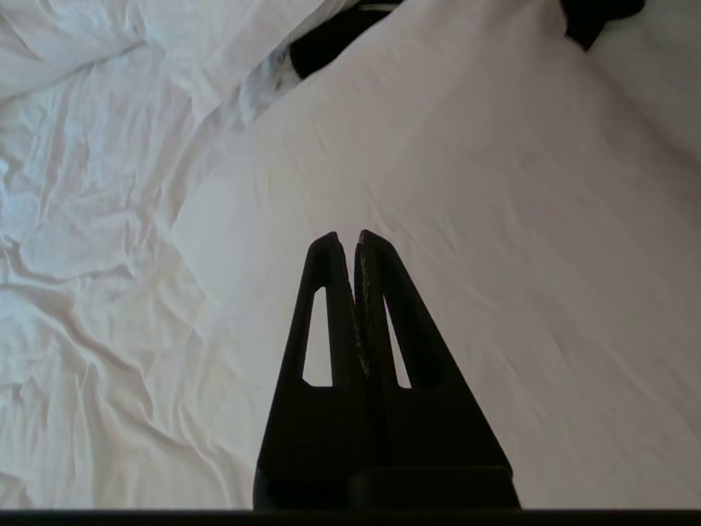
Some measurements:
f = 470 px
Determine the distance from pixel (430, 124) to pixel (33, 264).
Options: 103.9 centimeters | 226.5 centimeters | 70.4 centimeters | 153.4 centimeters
70.4 centimeters
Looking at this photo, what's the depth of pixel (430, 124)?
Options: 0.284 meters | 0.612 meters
0.284 meters
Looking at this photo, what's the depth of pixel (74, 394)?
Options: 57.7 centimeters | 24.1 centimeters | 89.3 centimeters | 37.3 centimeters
57.7 centimeters
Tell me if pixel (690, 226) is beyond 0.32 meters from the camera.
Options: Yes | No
No
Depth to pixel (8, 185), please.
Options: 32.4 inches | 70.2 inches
32.4 inches
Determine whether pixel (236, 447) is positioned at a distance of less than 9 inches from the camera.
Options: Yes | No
No
